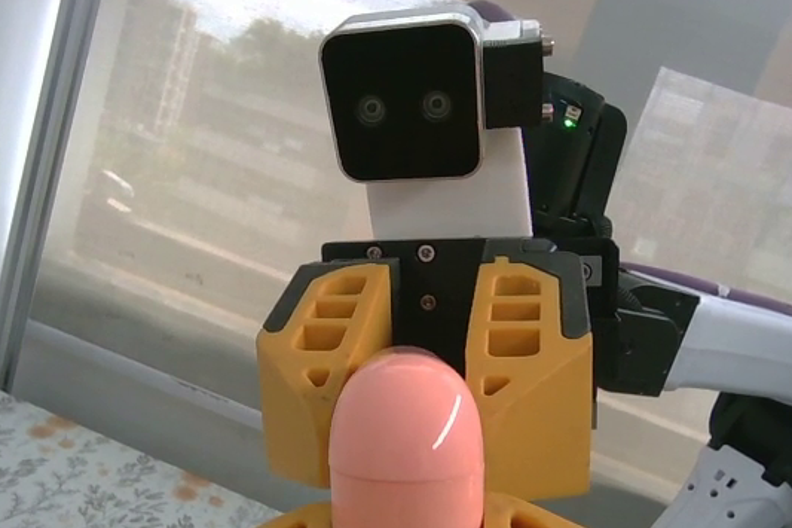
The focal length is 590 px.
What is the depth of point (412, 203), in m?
0.182
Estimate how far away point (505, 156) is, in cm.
17.0
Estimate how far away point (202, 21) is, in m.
0.763
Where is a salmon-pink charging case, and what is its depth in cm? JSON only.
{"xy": [407, 458], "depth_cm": 7.2}
